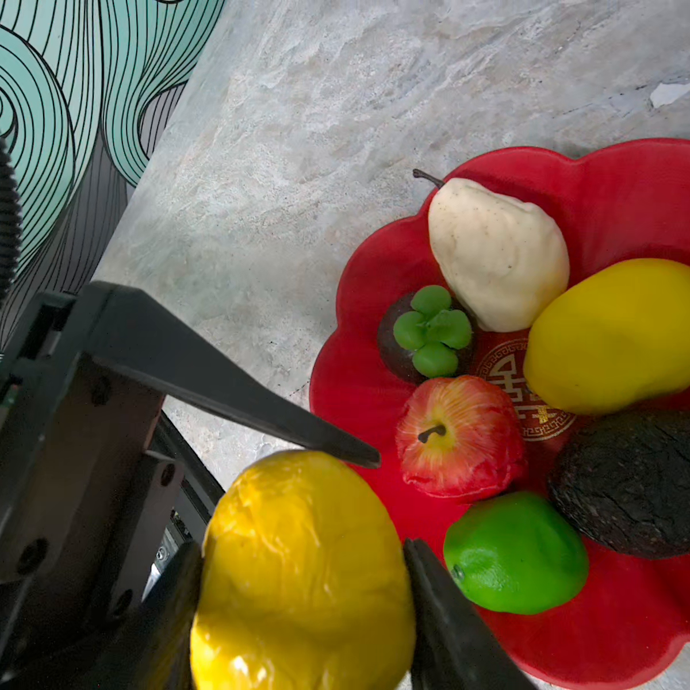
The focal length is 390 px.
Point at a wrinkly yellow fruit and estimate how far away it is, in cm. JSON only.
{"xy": [306, 614], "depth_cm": 7.4}
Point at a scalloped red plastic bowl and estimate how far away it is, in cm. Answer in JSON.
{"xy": [651, 197], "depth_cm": 20.0}
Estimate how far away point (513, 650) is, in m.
0.179
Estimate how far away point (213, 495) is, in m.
0.368
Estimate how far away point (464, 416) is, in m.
0.194
